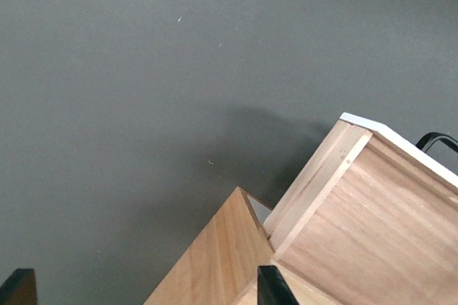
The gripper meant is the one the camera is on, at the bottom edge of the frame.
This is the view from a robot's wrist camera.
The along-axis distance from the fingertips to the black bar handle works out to 9 inches.
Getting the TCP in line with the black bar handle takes 11 inches to the right and 2 inches up.
